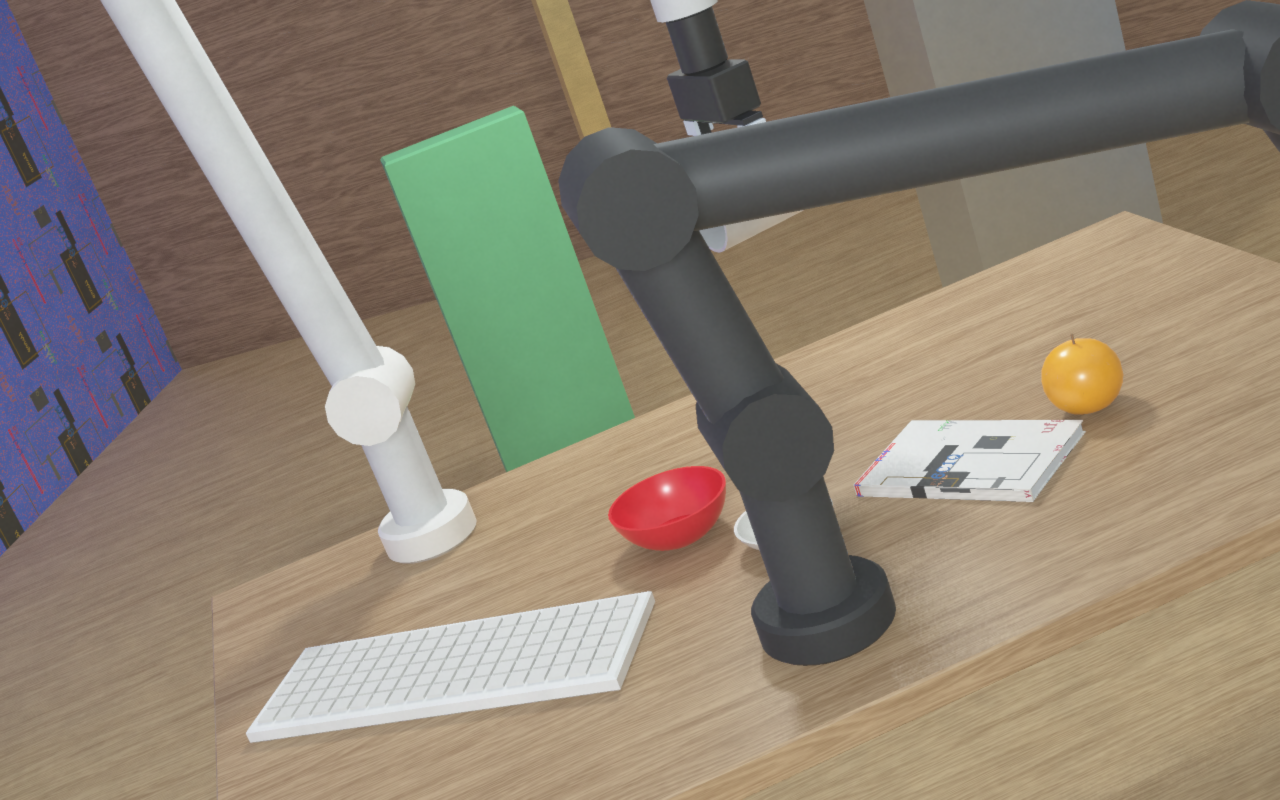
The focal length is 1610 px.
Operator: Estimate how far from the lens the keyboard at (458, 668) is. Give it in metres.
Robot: 1.40 m
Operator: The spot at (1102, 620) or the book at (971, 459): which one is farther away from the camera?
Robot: the book at (971, 459)
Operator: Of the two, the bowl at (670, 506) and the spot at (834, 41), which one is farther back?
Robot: the spot at (834, 41)
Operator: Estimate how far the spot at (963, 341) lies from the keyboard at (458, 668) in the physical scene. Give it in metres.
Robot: 0.66 m
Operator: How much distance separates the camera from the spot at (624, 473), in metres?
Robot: 1.69 m
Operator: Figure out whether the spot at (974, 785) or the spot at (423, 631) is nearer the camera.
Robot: the spot at (423, 631)
